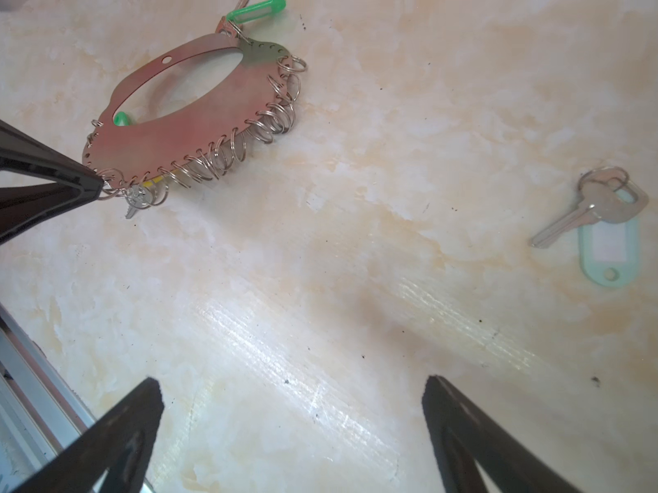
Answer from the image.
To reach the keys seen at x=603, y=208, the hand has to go right.
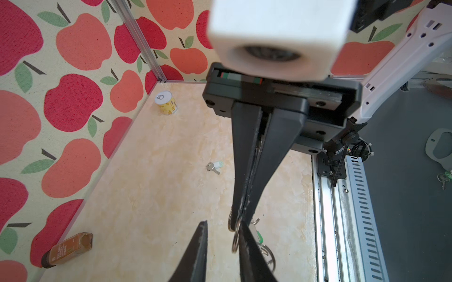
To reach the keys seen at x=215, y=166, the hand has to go left.
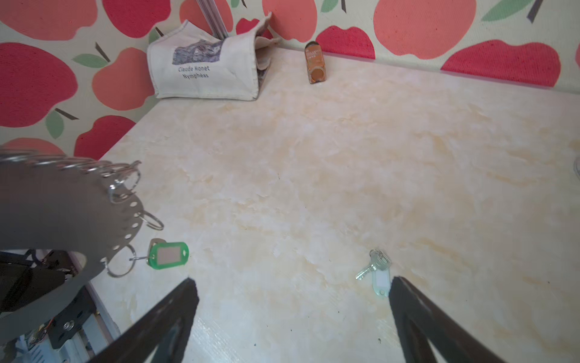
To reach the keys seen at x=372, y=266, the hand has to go right.
